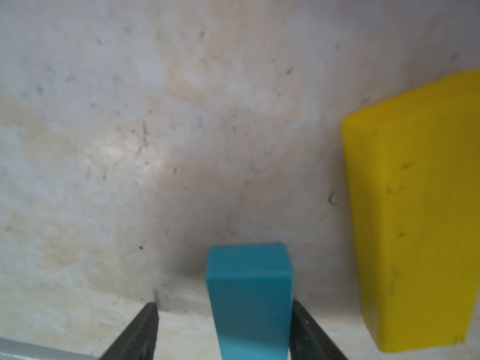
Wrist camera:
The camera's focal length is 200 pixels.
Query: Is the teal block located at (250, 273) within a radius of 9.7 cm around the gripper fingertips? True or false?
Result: True
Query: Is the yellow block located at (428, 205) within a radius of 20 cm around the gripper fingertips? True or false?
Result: True
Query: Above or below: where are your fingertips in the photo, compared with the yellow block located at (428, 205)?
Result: Below
